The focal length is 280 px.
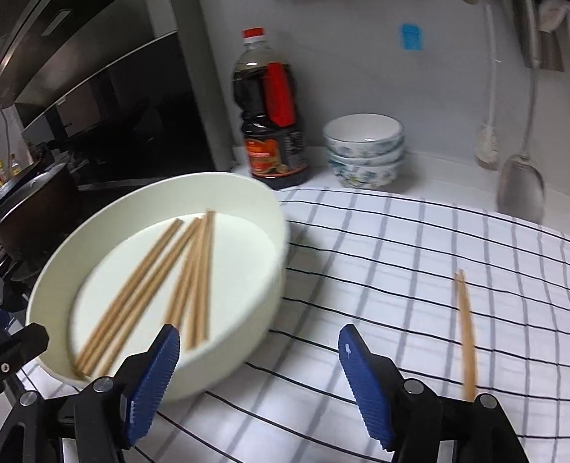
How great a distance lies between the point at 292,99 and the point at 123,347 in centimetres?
38.0

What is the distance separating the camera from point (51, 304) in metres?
0.225

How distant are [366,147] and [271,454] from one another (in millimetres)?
345

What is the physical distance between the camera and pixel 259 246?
0.984 ft

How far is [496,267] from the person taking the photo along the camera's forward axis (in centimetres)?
26.0

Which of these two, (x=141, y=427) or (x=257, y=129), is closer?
(x=141, y=427)

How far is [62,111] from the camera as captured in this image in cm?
52.9

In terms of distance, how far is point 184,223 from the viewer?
35.8cm

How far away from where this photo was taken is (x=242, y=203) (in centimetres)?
33.0

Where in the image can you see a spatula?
(521, 188)

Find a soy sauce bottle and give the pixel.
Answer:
[271, 111]

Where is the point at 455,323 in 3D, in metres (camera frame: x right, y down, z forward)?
(0.165, 0.081, 0.217)

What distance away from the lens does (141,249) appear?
32.9 centimetres

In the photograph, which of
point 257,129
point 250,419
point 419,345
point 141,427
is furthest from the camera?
point 257,129

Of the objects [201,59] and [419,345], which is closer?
[419,345]

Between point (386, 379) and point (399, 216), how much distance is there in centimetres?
29.5

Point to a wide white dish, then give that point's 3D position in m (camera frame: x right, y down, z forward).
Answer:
(271, 273), at (-0.009, 0.029, 0.186)

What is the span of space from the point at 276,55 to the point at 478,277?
391 millimetres

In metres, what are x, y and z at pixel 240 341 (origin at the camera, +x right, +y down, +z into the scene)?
(-0.030, 0.074, 0.176)

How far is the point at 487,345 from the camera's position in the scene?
191 millimetres
